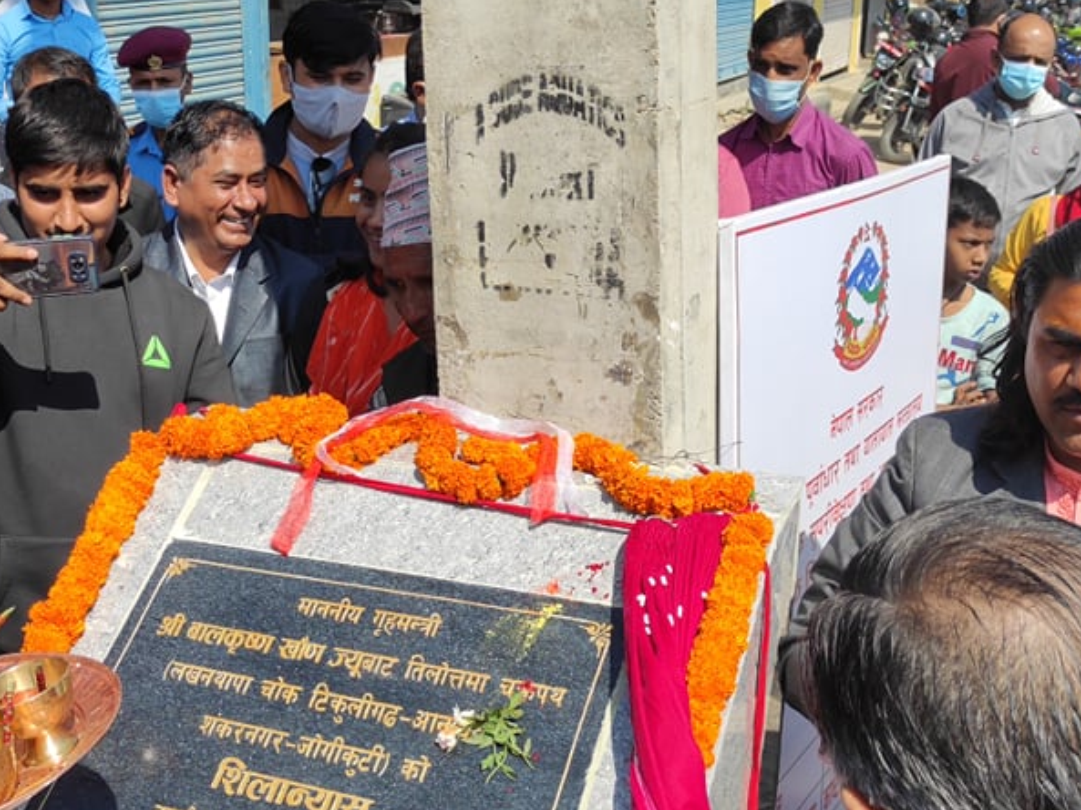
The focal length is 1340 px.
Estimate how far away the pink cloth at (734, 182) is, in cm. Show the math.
Edge pixels: (726, 147), (727, 219)
True size ≈ 22.3 cm
Size in the image = √((727 − 726)² + (219 − 147)²) = 72 px
Distance = focal length × true size / size in the image = 1340 × 22.3 / 72 = 415.0 cm
